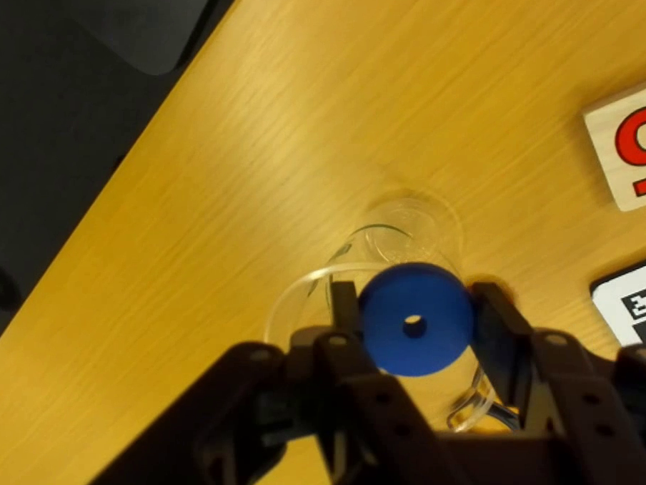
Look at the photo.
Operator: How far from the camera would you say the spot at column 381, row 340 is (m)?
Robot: 0.169 m.
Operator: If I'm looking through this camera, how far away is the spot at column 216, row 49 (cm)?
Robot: 28.3 cm.
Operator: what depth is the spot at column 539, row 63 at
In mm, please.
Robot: 244 mm.
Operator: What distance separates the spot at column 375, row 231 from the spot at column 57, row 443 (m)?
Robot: 0.419 m.
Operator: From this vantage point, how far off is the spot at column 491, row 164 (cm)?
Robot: 27.3 cm.
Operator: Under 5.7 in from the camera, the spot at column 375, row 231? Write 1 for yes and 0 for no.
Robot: 0
